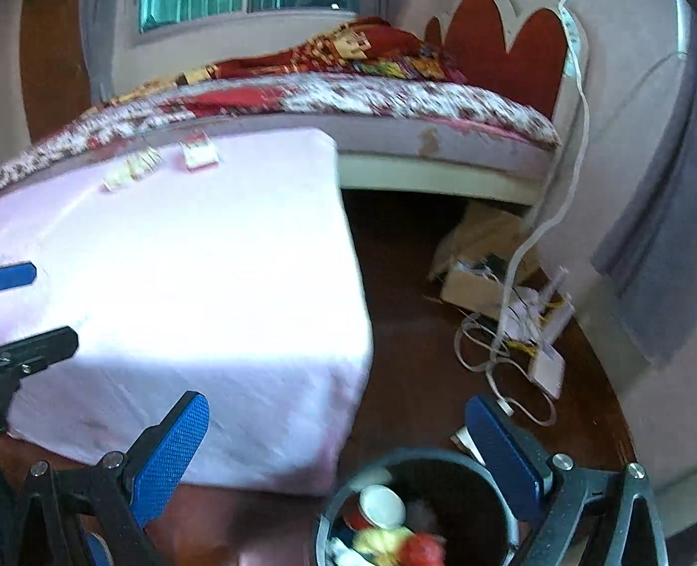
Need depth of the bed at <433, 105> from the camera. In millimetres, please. 663 millimetres
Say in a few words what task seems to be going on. Probably clearing rubbish into a bin.
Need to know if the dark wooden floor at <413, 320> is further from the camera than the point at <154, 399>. yep
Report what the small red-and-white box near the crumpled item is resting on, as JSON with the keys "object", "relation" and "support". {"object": "small red-and-white box", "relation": "on", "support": "cloth-covered table"}
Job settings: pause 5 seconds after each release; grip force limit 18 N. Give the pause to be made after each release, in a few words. 5 seconds
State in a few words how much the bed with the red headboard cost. Can't tell from the photo.
